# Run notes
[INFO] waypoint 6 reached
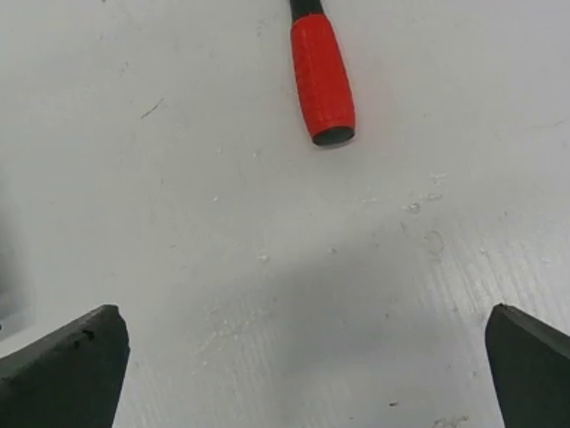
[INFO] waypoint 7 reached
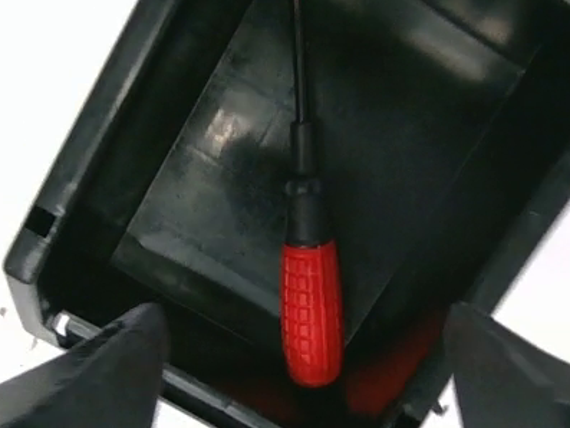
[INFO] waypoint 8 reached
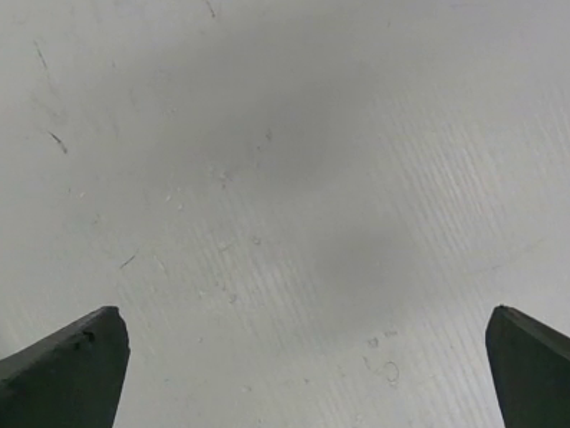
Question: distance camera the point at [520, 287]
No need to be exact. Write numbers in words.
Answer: twelve inches

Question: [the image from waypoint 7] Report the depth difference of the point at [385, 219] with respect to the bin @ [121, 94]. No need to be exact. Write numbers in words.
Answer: three inches

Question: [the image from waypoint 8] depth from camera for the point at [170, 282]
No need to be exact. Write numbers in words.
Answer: thirteen inches

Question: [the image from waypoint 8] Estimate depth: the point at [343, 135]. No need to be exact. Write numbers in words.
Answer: twelve inches

